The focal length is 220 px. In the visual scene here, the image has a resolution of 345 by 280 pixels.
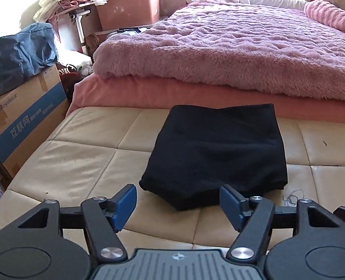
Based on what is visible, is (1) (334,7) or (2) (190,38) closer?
(2) (190,38)

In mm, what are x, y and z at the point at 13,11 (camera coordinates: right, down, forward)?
(-1009, -799, 941)

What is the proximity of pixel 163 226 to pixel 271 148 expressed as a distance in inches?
8.60

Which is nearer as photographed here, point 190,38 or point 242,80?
point 242,80

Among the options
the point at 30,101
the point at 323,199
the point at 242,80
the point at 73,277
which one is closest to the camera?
the point at 73,277

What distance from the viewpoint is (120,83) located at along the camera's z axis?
62.6cm

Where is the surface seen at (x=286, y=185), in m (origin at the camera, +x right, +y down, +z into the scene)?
(0.193, 0.079, 0.336)

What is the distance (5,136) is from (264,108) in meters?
1.151

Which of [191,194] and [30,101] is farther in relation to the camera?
[30,101]

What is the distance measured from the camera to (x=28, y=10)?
41.43 inches

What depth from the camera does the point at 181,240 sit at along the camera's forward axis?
28.9 centimetres

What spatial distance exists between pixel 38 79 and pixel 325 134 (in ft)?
4.402

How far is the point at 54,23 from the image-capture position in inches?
50.26

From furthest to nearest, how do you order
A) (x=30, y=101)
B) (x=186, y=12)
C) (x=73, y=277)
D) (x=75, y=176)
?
(x=186, y=12) > (x=30, y=101) > (x=75, y=176) > (x=73, y=277)

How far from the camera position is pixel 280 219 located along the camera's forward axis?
86 millimetres

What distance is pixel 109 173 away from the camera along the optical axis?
0.404 metres

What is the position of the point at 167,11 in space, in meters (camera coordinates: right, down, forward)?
(-0.062, -1.304, 1.968)

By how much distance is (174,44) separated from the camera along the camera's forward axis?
1.939 feet

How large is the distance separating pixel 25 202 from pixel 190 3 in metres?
2.143

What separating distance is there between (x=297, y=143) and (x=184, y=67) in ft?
1.104

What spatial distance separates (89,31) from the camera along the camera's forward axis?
5.414ft

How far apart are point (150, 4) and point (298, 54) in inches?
60.36

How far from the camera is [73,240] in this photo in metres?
0.279
